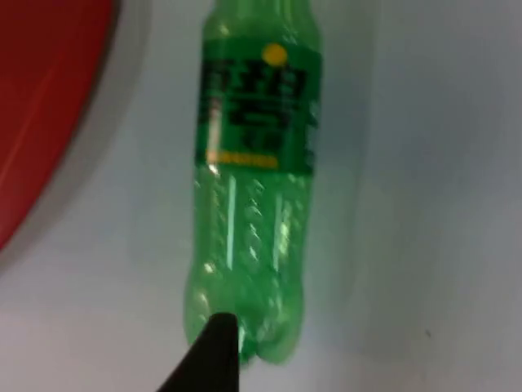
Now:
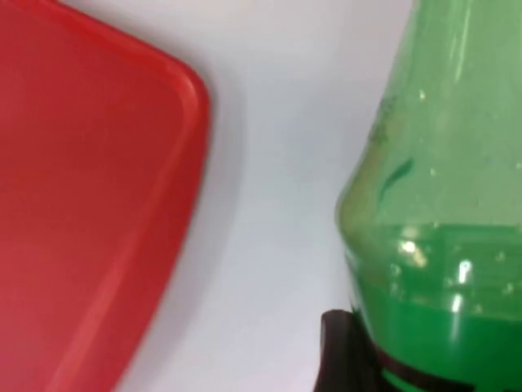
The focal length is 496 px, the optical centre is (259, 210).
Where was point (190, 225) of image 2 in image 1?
[108, 43]
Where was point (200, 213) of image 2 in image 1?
[116, 33]
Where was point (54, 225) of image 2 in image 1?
out of view
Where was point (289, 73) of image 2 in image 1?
out of view
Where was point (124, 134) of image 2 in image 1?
out of view
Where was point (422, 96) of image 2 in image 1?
out of view
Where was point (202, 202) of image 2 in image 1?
[119, 24]
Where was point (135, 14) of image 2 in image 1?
out of view
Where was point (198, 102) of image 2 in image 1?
out of view
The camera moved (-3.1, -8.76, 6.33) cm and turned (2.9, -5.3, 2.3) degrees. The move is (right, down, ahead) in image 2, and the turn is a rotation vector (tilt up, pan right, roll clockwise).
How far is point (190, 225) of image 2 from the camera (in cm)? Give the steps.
In image 1: (108, 43)
Lens distortion: small
Corrected for the turn = (108, 43) rotated by (-2.9, 5.3, -2.3) degrees = (153, 79)
Shift in y = 79 − 225 = -146 px
Pixels from centre = 79 − 210 = -131 px
Depth = (focal length × move down − pixels from centre × move ahead) / shift = (496 × (-8.76) − (-131) × 6.33) / (-146) = (-4344.96 − (-829.23)) / (-146) = -3515.73 / (-146) = 24.1 cm
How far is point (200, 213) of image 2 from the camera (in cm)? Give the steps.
In image 1: (116, 33)
Lens distortion: small
Corrected for the turn = (116, 33) rotated by (-2.9, 5.3, -2.3) degrees = (160, 69)
Shift in y = 69 − 213 = -144 px
Pixels from centre = 69 − 210 = -141 px
Depth = (focal length × move down − pixels from centre × move ahead) / shift = (496 × (-8.76) − (-141) × 6.33) / (-144) = (-4344.96 − (-892.53)) / (-144) = -3452.43 / (-144) = 24.0 cm
